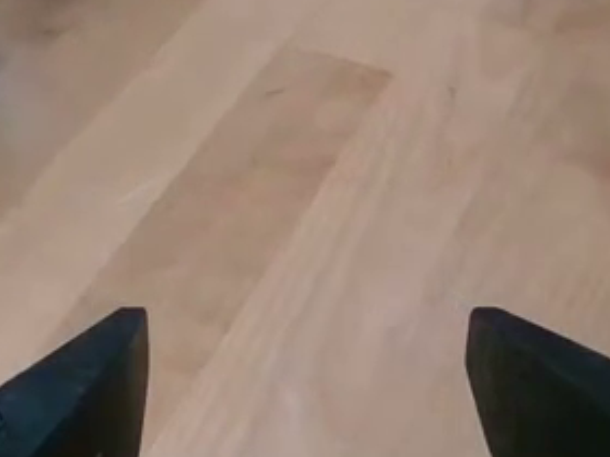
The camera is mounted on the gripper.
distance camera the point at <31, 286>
Close to 21.9cm.
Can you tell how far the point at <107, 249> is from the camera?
Roughly 22.7cm from the viewpoint.
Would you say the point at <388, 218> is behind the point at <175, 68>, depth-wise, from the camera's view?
No
